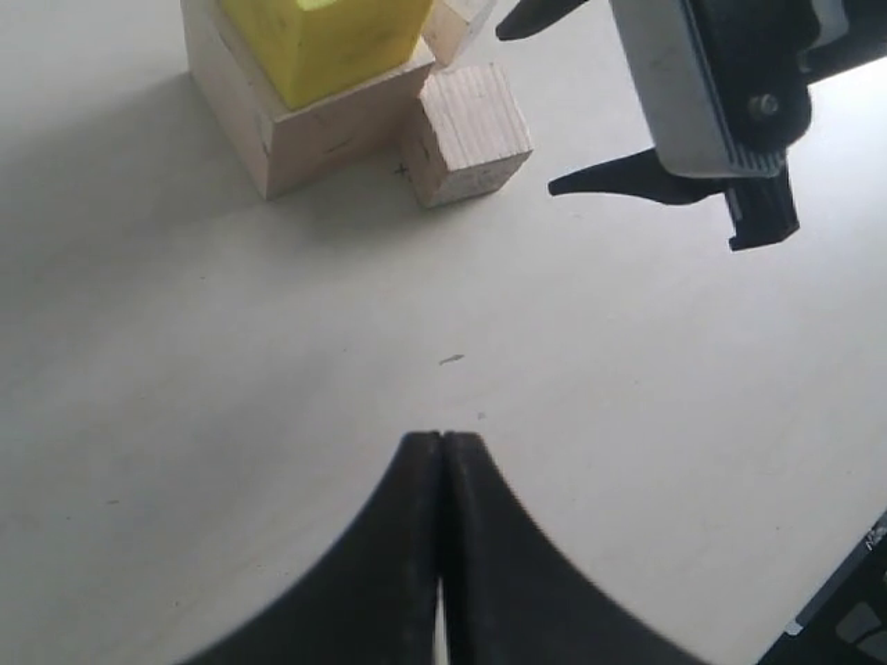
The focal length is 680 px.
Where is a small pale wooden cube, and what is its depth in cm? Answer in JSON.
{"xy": [466, 142], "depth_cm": 32.7}
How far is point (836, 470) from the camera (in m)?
0.395
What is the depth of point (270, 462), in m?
0.312
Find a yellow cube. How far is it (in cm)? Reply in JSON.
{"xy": [319, 47], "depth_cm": 24.4}
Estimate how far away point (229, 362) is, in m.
0.318
